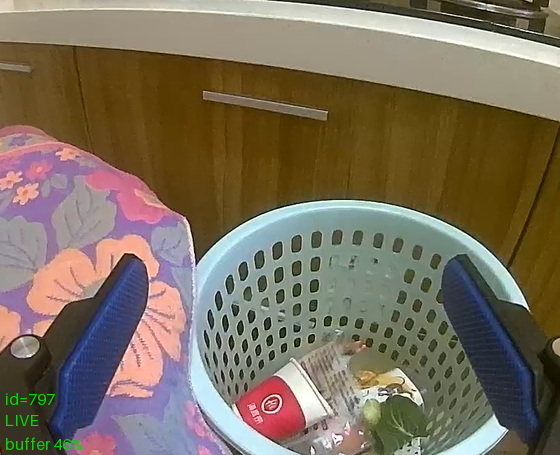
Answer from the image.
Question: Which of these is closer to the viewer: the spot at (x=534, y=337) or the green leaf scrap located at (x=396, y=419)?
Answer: The spot at (x=534, y=337)

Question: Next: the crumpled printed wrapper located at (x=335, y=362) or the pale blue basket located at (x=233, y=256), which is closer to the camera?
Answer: The pale blue basket

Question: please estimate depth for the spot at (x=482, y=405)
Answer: 285 millimeters

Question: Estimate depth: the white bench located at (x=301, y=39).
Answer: 360 millimeters

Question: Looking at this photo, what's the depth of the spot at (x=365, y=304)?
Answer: 464 millimeters

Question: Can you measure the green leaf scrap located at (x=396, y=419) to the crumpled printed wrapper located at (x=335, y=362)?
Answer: 94 millimeters

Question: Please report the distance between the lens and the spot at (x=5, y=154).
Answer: 358 millimeters

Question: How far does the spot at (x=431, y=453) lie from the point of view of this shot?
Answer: 324 millimeters

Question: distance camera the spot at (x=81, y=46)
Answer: 471 millimeters

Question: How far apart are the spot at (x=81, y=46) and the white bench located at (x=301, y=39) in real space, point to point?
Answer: 310 millimeters

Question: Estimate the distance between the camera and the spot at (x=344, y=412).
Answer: 371 millimeters

